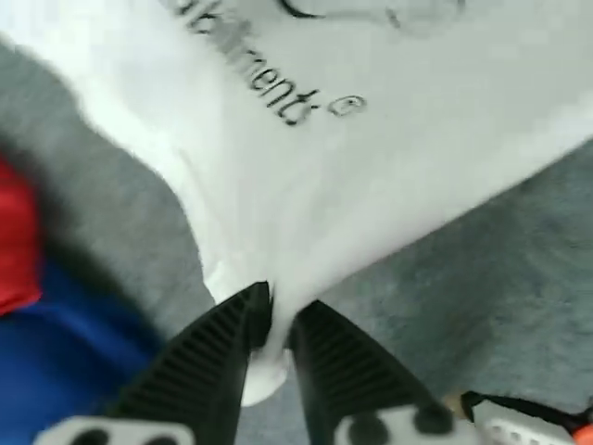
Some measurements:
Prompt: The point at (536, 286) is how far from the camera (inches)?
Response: 8.6 in.

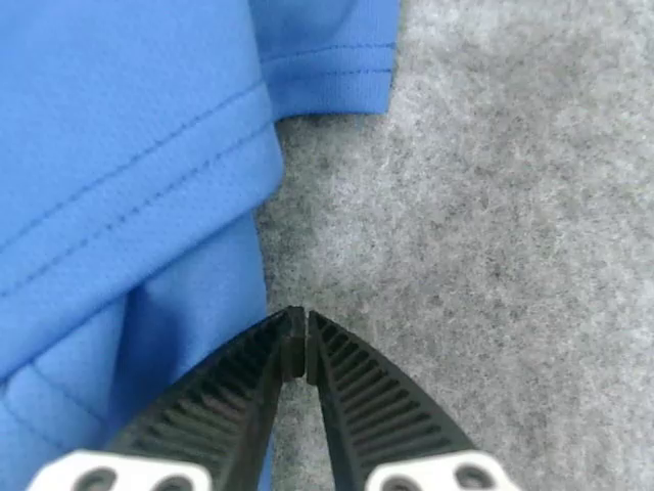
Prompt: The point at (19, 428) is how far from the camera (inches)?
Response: 3.2 in.

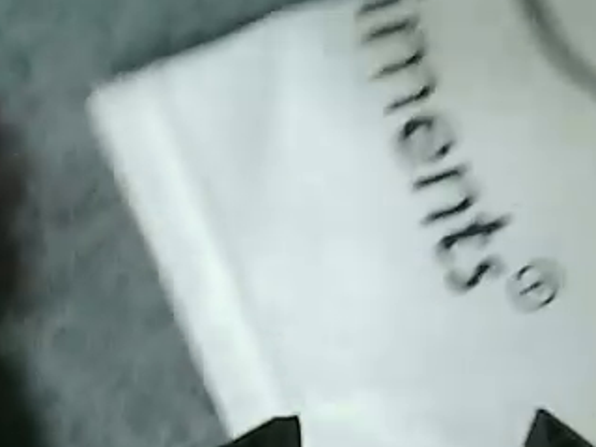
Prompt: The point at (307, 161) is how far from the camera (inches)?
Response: 8.2 in.

